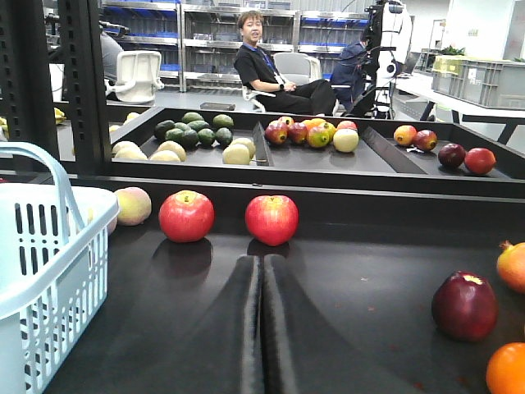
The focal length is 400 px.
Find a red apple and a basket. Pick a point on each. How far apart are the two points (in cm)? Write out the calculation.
Red apple: pixel (272, 215), depth ≈ 71.0 cm
Basket: pixel (38, 291), depth ≈ 35.4 cm
Gap across the image ≈ 21.6 cm
Depth gap = 71.0 − 35.4 = 35.6 cm
Total distance = √(gap across the image² + depth gap²) = √(21.6² + 35.6²) = 41.6 cm
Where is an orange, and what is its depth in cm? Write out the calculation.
Location: (511, 260)
Edges: (511, 243), (511, 287)
Size in pixels = 287 − 243 = 44 px
Actual size ≈ 6.9 cm
Distance = focal length × actual size / size in pixels = 400 × 6.9 / 44 = 62.7 cm
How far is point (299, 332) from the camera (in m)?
0.08
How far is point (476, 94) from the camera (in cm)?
211.5
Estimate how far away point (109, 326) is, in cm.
52.3
